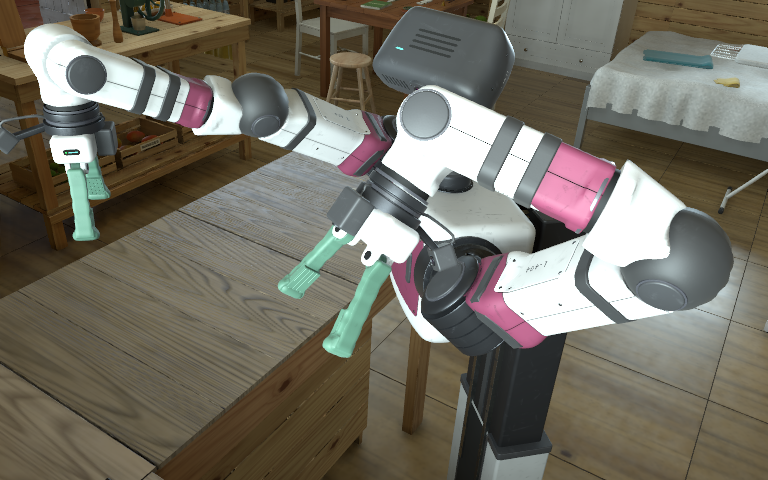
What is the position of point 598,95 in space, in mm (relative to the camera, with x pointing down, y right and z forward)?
(-948, 1407, 4322)

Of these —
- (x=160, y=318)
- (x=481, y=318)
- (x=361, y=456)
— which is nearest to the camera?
(x=481, y=318)

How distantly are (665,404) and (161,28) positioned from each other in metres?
2.998

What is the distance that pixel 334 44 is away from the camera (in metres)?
5.226

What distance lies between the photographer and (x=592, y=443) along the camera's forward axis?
2.308m

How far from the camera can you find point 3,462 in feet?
3.443

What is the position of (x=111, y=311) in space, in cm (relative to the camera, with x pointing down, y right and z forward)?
(15.0, -57.3, 138.7)

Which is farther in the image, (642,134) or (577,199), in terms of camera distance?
(642,134)

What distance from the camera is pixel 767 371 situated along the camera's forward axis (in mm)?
2678

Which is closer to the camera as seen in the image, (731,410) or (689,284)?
(689,284)

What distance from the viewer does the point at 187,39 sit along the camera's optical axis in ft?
11.150

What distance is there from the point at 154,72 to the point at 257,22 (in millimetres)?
6819

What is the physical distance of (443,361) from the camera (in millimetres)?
2634

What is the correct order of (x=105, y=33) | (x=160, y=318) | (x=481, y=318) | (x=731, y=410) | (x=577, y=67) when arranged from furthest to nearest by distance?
(x=577, y=67), (x=105, y=33), (x=731, y=410), (x=160, y=318), (x=481, y=318)

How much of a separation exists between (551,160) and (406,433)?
1.929 m

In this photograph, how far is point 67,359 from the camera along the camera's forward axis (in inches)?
49.49

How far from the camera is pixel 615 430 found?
2.365 metres

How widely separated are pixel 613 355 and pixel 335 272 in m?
1.625

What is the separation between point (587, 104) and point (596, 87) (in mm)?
129

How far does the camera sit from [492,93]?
2.532ft

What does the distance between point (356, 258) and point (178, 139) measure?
8.263 feet

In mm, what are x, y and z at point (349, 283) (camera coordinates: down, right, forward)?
(100, -79, 1516)

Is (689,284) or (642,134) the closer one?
(689,284)
